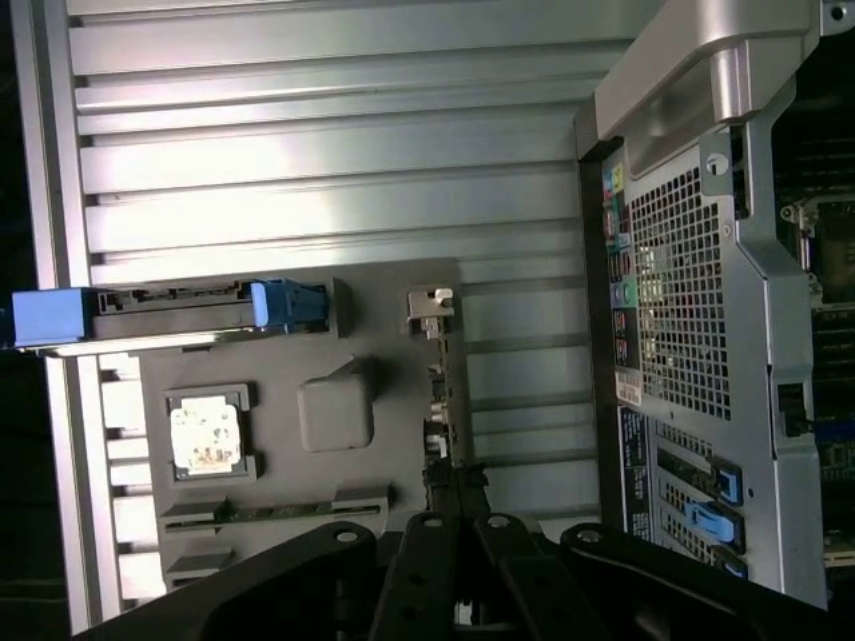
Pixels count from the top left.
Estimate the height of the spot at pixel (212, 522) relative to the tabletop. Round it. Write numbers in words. three centimetres
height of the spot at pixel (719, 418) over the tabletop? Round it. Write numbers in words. thirteen centimetres
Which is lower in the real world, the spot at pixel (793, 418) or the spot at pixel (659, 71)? the spot at pixel (659, 71)
